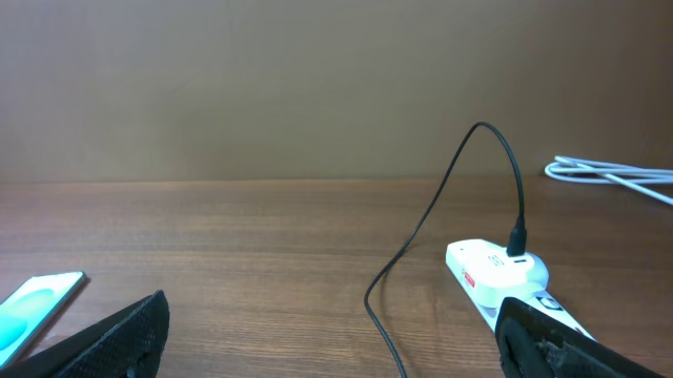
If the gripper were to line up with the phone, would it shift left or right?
left
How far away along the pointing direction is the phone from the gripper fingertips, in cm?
About 20.7 cm along the axis.
